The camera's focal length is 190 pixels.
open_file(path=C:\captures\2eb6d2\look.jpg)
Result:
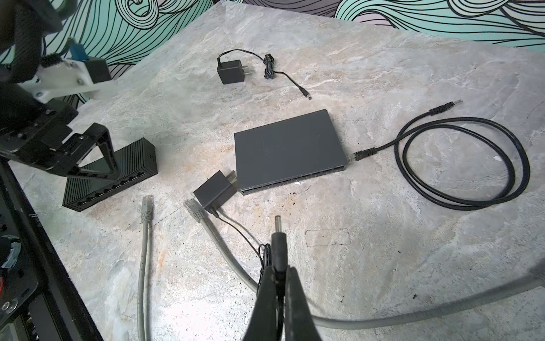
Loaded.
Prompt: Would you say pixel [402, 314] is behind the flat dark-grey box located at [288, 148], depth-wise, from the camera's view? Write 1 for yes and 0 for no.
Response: 0

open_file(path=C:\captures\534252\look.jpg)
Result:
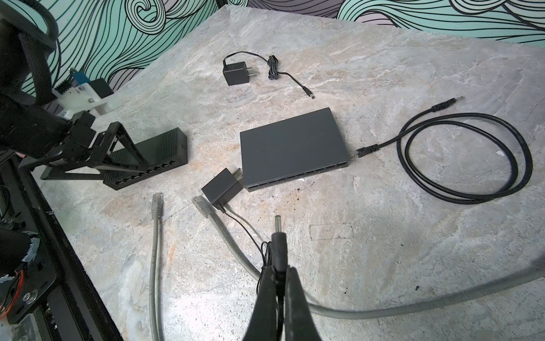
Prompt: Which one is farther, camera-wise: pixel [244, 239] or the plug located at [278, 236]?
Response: pixel [244, 239]

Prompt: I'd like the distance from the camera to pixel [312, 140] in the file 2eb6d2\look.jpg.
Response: roughly 294 millimeters

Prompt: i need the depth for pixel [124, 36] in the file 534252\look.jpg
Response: roughly 545 millimeters

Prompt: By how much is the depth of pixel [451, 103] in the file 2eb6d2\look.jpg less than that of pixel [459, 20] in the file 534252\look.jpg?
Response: 91 millimeters

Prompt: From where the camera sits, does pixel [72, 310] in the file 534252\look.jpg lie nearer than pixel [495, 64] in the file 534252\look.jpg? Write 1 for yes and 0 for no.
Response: 1

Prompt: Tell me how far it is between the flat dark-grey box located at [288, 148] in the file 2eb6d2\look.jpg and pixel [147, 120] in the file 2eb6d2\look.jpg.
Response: roughly 337 millimeters

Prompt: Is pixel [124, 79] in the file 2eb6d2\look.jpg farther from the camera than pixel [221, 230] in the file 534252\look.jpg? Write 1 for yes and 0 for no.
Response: 1

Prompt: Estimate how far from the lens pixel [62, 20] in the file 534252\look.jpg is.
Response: roughly 450 millimeters

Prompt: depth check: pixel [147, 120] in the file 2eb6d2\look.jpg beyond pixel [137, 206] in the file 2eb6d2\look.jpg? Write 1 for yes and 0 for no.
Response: 1

